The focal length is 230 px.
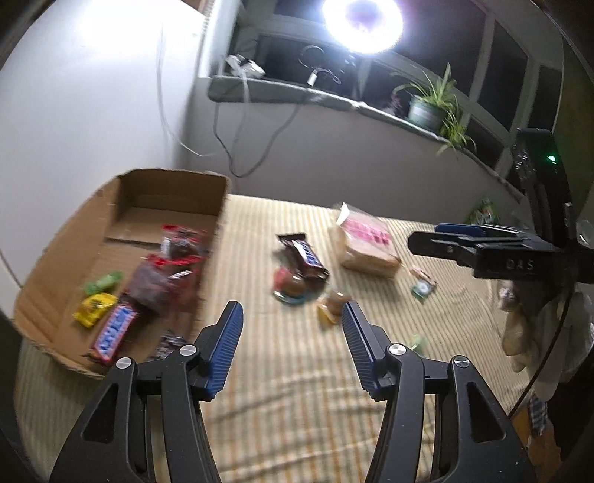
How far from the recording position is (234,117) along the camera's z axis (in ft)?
1.827

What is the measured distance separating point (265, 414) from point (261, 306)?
10.6cm

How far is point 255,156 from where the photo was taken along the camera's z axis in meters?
0.642

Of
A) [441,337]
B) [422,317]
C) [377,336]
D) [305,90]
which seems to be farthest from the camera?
[305,90]

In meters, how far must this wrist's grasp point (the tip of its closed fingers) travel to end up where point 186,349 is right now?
0.068

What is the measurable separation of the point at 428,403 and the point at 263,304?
0.203 m

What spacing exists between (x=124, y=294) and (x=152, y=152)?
0.372 meters

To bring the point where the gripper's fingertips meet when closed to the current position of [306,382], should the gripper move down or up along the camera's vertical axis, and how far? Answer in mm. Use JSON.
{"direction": "down", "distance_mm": 77}

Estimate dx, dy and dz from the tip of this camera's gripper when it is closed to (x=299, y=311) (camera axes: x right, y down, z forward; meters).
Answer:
(0.007, 0.030, 0.094)

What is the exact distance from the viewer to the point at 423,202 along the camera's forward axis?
774 mm

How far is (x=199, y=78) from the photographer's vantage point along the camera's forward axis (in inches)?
18.68

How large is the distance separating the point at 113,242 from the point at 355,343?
286 millimetres

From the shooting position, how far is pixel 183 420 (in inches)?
1.74

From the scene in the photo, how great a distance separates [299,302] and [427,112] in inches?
31.03

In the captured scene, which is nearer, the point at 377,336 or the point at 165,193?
the point at 377,336

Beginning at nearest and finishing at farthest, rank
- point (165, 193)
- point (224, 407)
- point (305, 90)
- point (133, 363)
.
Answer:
point (133, 363) → point (224, 407) → point (165, 193) → point (305, 90)

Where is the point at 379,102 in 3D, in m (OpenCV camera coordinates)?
(0.534, -0.895, 1.131)

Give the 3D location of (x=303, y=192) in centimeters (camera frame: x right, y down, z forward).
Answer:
(3.7, -18.0, 73.1)

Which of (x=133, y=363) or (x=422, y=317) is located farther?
(x=422, y=317)

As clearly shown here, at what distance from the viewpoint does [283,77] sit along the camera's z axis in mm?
1221

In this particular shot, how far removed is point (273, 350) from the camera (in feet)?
0.604

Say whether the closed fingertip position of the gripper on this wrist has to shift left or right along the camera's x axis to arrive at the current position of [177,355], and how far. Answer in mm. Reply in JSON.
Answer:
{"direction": "left", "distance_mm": 44}

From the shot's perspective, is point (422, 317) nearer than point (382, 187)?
Yes

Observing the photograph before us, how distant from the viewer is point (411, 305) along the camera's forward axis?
263 mm

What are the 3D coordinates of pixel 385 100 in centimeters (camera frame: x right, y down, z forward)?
(57.6, -90.9, 112.1)

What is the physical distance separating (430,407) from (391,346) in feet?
0.581

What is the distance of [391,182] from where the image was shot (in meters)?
0.717
